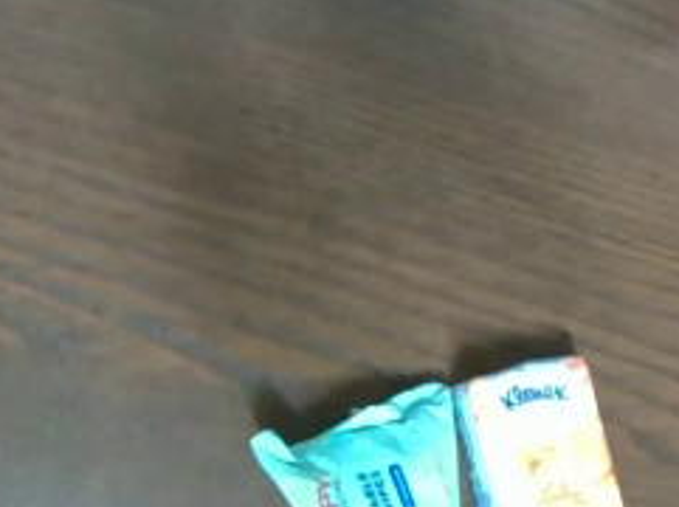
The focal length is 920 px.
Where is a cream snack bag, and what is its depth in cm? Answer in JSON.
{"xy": [542, 463], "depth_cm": 33.7}
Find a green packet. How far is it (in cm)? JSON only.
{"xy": [367, 480], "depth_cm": 31.5}
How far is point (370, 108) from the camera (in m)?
0.380
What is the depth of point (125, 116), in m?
0.352
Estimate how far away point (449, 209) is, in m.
0.381
